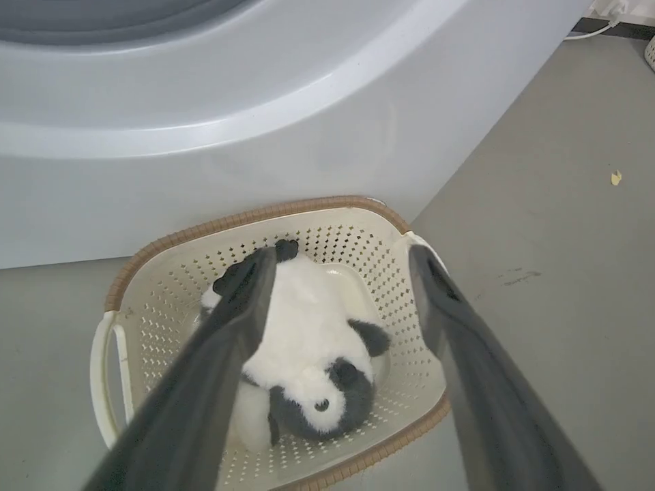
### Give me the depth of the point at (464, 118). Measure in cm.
26.9 cm

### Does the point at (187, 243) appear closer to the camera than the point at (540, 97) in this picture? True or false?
true

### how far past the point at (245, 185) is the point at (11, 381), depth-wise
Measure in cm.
8.2 cm

